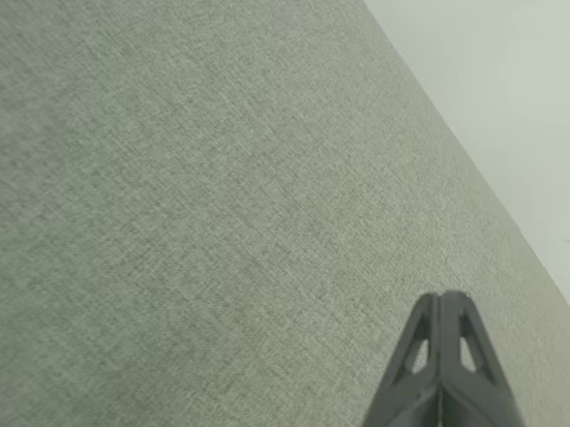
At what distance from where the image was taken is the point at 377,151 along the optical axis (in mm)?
346

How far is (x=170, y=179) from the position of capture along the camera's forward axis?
0.705ft

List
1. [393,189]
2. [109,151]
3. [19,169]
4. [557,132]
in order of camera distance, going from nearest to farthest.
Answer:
[19,169] → [109,151] → [393,189] → [557,132]

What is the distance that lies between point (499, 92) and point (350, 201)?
1.210 feet

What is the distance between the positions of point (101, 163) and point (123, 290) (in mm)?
47

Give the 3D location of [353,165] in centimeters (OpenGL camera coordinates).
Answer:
(4.1, 2.9, -31.3)

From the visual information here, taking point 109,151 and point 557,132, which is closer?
point 109,151

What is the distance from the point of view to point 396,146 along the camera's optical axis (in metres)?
0.372

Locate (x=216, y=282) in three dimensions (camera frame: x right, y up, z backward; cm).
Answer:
(-2.5, -2.6, -20.2)

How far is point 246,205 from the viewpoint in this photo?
234mm

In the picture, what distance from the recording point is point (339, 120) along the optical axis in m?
0.330

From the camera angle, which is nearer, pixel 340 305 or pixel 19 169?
pixel 19 169

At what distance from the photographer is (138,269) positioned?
0.187 meters

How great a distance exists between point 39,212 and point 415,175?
0.256 m

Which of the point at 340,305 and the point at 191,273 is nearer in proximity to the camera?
the point at 191,273

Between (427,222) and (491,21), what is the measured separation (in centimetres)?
31.7

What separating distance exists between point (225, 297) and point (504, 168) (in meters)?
0.493

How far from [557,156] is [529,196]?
6.1 centimetres

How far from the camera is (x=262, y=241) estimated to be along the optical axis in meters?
0.228

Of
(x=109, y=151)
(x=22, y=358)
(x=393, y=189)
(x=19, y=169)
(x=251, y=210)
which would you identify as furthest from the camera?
(x=393, y=189)

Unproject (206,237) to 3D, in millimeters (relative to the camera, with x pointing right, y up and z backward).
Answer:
(-29, -10, -211)

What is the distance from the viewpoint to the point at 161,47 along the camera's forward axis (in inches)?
10.01

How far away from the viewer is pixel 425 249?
1.059 ft
